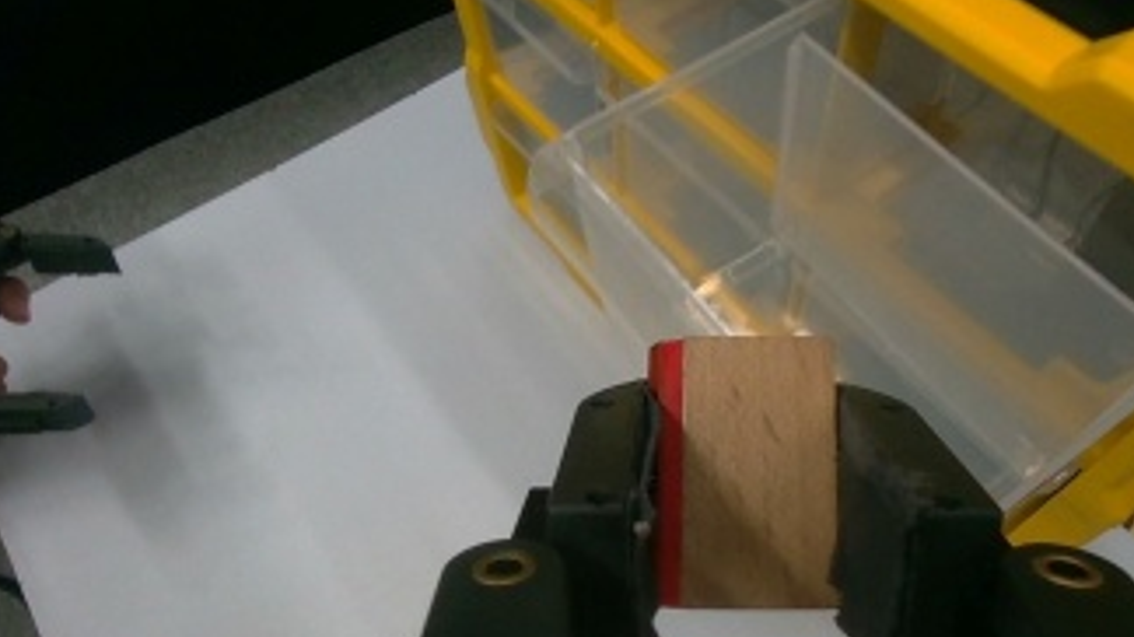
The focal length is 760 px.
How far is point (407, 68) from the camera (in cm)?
143.0
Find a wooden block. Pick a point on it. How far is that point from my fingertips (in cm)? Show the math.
Where the fingertips would meet: at (723, 467), depth ≈ 11.2 cm
Wooden block: at (743, 386), depth ≈ 9.6 cm
Ahead = object depth - fingertip depth = 9.6 - 11.2 = -1.6 cm
Right of the fingertips ≈ 0.1 cm
Down from the fingertips ≈ -1.1 cm
Total distance = sqrt(ahead^2 + right^2 + down^2) = sqrt((-1.6)^2 + 0.1^2 + (-1.1)^2) = 1.9 cm
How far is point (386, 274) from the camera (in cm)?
51.8
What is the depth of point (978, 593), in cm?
7.4
